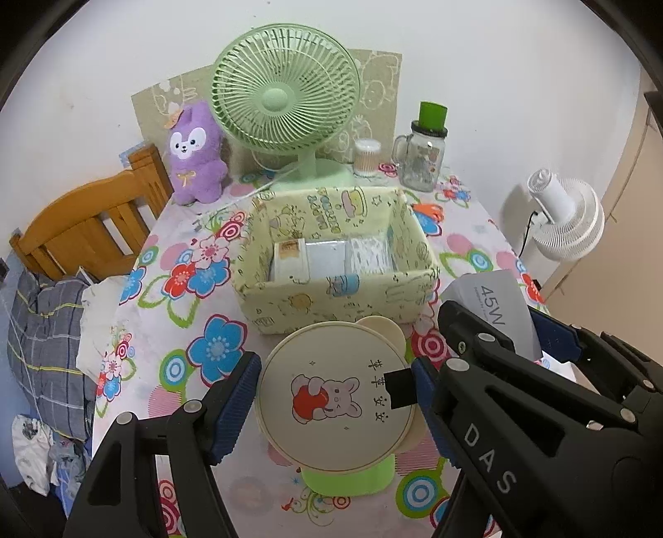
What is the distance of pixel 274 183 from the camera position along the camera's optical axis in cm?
47.2

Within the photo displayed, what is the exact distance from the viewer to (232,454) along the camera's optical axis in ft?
0.69

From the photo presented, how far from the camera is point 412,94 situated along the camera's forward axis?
1.385ft

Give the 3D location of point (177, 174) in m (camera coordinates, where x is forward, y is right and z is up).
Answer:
(0.408, -0.319, 0.234)

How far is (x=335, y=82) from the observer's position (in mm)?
241

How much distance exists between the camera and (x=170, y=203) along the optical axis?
1.587 feet

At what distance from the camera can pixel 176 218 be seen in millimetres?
444

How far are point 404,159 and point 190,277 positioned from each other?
45.3 centimetres

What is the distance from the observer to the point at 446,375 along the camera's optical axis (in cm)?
6.7

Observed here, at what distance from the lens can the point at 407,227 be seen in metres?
0.28

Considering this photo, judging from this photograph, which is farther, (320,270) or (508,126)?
(508,126)

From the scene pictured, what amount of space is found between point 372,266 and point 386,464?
0.23 m

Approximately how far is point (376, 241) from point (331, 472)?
0.976 ft

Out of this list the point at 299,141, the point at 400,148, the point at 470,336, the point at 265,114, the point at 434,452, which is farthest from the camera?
the point at 400,148

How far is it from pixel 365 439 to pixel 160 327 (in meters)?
0.33

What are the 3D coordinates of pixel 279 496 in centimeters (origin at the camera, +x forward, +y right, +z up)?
(18.5, -5.4, -20.5)

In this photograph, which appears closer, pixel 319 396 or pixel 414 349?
pixel 319 396

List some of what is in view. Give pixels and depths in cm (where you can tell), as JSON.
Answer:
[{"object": "yellow fabric storage box", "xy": [344, 306], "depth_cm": 24.7}, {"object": "cotton-swab pot", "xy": [367, 157], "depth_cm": 47.4}, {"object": "green desk fan", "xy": [286, 91], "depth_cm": 24.3}, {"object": "white fan", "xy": [568, 215]}, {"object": "wooden chair", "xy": [83, 224]}, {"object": "purple plush", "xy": [197, 153], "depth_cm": 39.2}]
